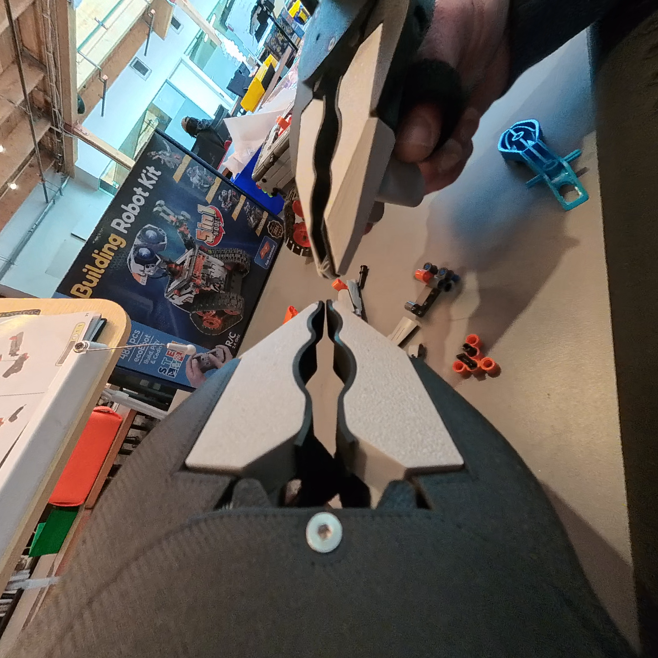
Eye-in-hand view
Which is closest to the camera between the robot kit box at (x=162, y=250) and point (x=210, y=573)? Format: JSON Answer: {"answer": "point (x=210, y=573)"}
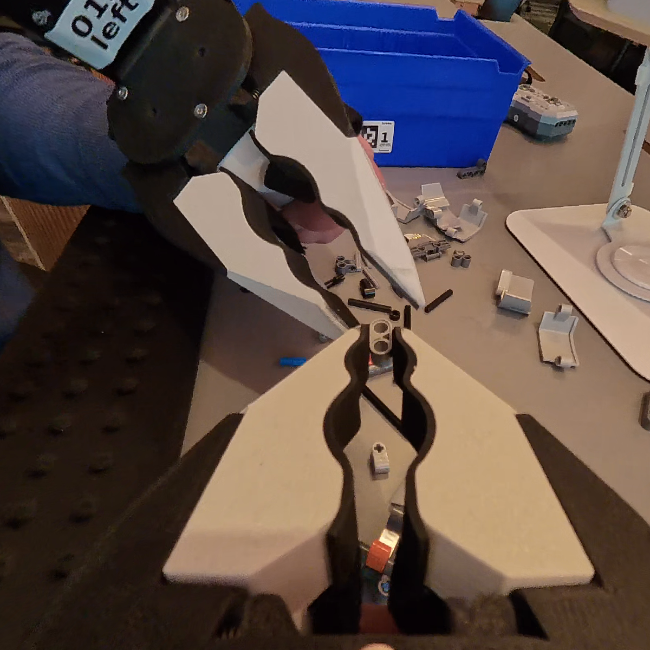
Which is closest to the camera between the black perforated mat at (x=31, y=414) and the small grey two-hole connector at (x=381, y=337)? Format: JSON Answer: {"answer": "small grey two-hole connector"}
